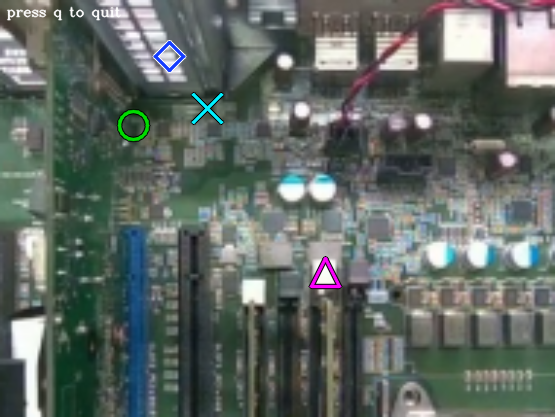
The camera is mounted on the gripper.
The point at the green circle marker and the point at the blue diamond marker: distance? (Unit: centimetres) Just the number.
4.0
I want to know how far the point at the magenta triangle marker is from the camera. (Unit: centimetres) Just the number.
17.9
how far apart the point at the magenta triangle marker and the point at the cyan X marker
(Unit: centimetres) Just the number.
6.7
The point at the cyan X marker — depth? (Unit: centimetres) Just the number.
20.4
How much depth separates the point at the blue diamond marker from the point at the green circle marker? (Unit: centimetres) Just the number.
3.3
